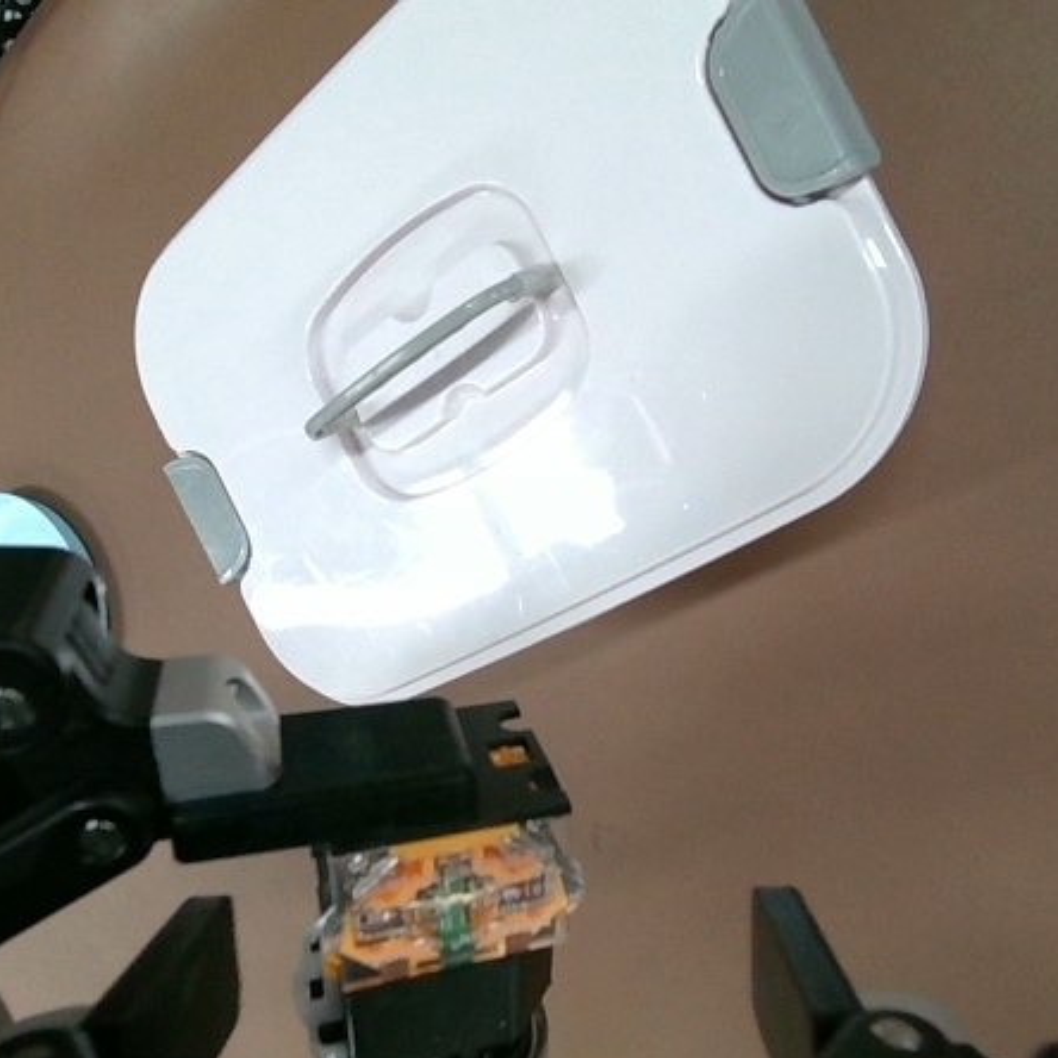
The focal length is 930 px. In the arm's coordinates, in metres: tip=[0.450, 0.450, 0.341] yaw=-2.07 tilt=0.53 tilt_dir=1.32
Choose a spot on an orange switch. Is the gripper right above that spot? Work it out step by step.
Orange switch: pixel (451, 899)
Going straight down, the gripper lands at: (495, 911)
Offset right in the picture: about -0.002 m
Offset up in the picture: about 0.007 m
Picture right, in the arm's axes = (cos(yaw), sin(yaw)) = (cos(-2.07), sin(-2.07)) = (-0.479, -0.878)
Picture up, in the arm's axes = (-sin(yaw), cos(yaw)) = (0.878, -0.479)
Move = offset right * picture right + offset up * picture up = -0.002 * (-0.479, -0.878) + 0.007 * (0.878, -0.479) = (0.007, -0.002) m
New position = tip + move = (0.450, 0.450) + (0.007, -0.002) = (0.457, 0.448) m
Length of the move = sqrt(0.007^2 + (-0.002)^2) = 0.007 m
Lined up (within 0.02 m)? 0.007 < 0.02, so yes
